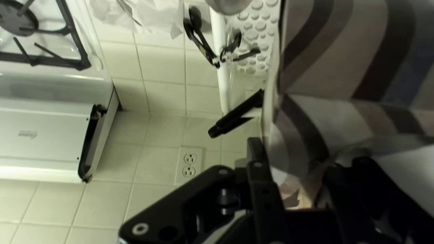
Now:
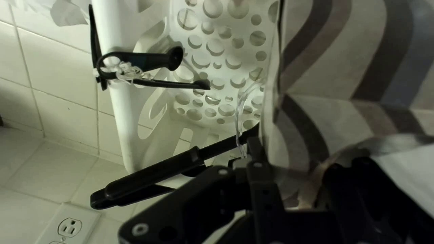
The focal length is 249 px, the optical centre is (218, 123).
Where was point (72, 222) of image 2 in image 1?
[190, 155]
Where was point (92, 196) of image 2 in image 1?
[209, 131]
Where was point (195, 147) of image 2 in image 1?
[260, 89]
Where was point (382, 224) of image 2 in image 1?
on the gripper
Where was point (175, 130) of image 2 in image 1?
[241, 83]
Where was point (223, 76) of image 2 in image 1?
[267, 41]
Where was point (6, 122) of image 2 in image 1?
[124, 108]
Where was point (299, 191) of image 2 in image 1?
on the gripper
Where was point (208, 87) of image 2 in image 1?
[259, 51]
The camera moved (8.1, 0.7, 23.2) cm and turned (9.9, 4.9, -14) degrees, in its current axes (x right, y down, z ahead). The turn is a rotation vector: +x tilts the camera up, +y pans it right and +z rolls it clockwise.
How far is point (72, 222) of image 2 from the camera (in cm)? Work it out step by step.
Match in image 1: (190, 155)
Lens distortion: small
With the camera's turn undone = (190, 155) rotated by (-9.9, -4.9, 14) degrees = (154, 190)
Shift in x = 154 − 72 = 82 px
Pixels from centre = 154 − 218 = -64 px
Depth = (focal length × move right − pixels from centre × move ahead) / shift = (249 × 8.1 − (-64) × 23.2) / 82 = (2016.9 − (-1484.8)) / 82 = 3501.7 / 82 = 42.7 cm
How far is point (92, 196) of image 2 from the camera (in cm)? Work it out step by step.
Match in image 1: (209, 131)
Lens distortion: small
With the camera's turn undone = (209, 131) rotated by (-9.9, -4.9, 14) degrees = (180, 169)
Shift in x = 180 − 92 = 88 px
Pixels from centre = 180 − 218 = -38 px
Depth = (focal length × move right − pixels from centre × move ahead) / shift = (249 × 8.1 − (-38) × 23.2) / 88 = (2016.9 − (-881.6)) / 88 = 2898.5 / 88 = 32.9 cm
